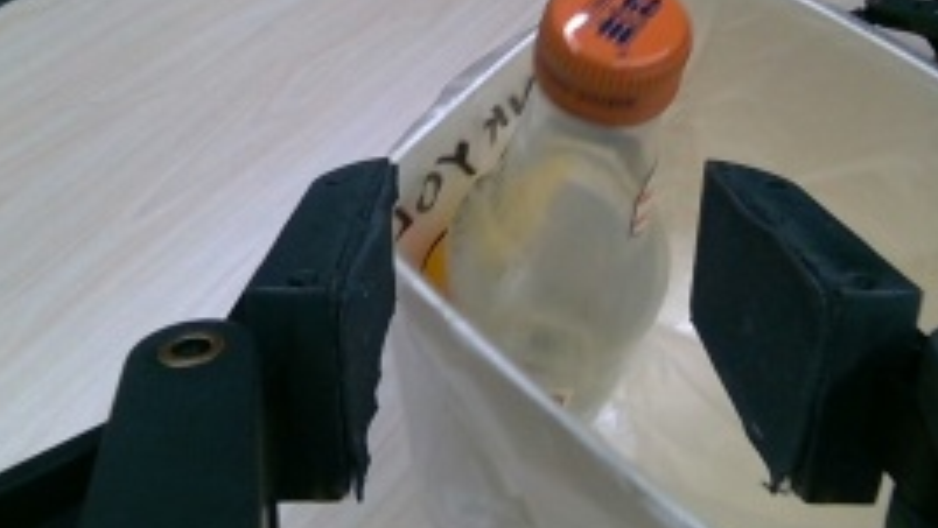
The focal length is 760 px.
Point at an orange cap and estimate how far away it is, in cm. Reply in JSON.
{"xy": [614, 36], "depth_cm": 13.8}
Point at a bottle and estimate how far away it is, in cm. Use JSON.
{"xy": [558, 243], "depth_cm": 16.9}
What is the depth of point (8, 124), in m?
0.379
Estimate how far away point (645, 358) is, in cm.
31.7
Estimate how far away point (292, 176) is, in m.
0.368
